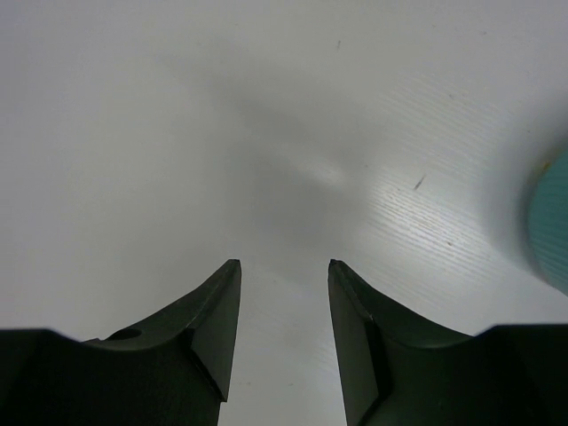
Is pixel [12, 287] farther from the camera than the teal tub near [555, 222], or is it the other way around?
pixel [12, 287]
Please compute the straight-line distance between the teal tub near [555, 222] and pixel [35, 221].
around 45.8 cm
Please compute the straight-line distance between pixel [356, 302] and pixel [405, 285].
around 22.7 cm
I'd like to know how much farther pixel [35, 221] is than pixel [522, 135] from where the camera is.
around 8.0 cm
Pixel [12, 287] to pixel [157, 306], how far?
around 16.8 cm
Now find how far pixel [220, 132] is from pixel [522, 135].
around 25.1 cm
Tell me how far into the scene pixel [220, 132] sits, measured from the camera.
around 31.4 cm
